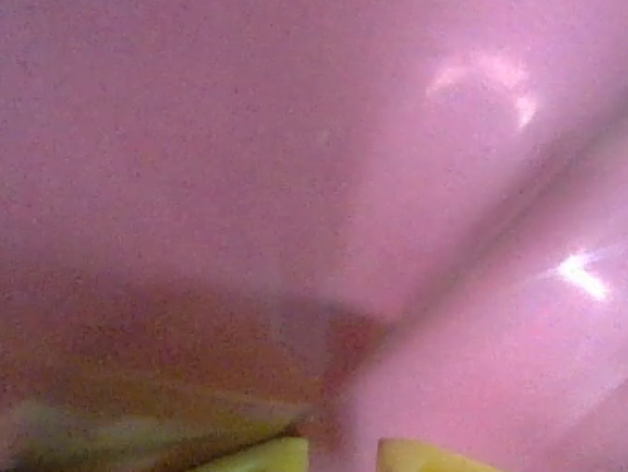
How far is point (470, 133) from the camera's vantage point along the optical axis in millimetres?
78

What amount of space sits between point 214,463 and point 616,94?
0.220 feet

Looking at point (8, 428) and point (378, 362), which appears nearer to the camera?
point (8, 428)

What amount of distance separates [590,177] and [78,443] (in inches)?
2.87

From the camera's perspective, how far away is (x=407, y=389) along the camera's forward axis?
0.10 m

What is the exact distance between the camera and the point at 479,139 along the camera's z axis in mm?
79

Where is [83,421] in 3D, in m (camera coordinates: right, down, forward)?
(-0.021, 0.017, 0.068)

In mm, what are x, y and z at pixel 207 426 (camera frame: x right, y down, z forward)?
(-11, 21, 79)

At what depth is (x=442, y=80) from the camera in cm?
7.1

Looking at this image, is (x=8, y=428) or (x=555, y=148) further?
(x=555, y=148)

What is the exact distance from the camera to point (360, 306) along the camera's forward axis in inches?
3.28

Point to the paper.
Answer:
[312,91]

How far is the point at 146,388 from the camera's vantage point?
70 mm

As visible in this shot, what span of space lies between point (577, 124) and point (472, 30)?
2.8 cm

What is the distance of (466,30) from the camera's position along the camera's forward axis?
0.07m

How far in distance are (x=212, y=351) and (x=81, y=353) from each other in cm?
1.4

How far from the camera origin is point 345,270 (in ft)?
0.26
